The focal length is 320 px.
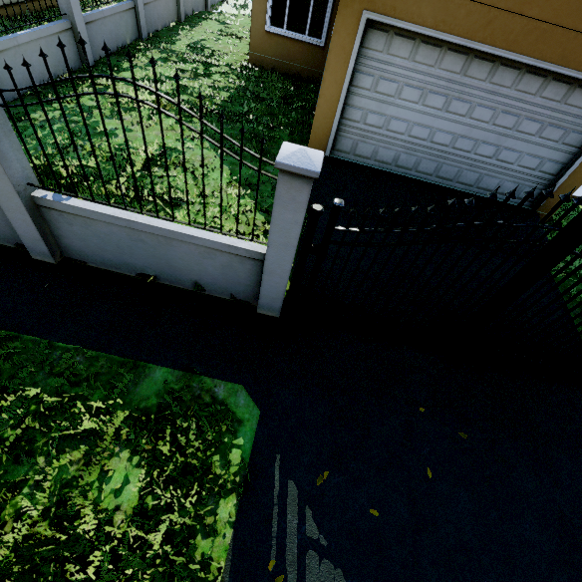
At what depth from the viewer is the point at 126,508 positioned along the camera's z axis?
3139 millimetres

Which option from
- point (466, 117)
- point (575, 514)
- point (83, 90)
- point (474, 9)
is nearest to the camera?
point (575, 514)

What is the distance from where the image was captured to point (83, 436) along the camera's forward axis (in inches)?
136

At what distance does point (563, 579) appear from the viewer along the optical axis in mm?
3342

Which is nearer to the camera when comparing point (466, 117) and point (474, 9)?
point (474, 9)

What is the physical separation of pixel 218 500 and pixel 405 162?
24.1 ft

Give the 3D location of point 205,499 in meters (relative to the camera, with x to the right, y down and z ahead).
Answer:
(-0.88, 2.16, 3.26)

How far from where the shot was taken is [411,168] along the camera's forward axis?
7.41 meters

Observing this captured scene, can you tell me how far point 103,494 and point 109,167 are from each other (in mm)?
5729

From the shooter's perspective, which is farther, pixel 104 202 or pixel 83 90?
pixel 83 90

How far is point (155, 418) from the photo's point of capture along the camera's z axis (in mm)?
3693

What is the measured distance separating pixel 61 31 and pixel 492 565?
1308 centimetres

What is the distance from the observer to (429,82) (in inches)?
242

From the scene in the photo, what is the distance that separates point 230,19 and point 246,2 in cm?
380

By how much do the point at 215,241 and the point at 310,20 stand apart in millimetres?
10380

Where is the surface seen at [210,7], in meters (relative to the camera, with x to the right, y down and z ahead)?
(-3.90, -13.81, 15.96)

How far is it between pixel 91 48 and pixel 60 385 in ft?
32.8

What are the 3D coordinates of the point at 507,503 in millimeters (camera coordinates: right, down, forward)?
(2603, 2559, 3727)

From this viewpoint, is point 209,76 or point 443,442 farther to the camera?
point 209,76

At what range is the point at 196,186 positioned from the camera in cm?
647

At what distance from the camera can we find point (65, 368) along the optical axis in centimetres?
388

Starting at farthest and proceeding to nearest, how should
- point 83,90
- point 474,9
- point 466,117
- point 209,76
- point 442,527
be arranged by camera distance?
1. point 209,76
2. point 83,90
3. point 466,117
4. point 474,9
5. point 442,527

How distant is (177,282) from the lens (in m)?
4.85
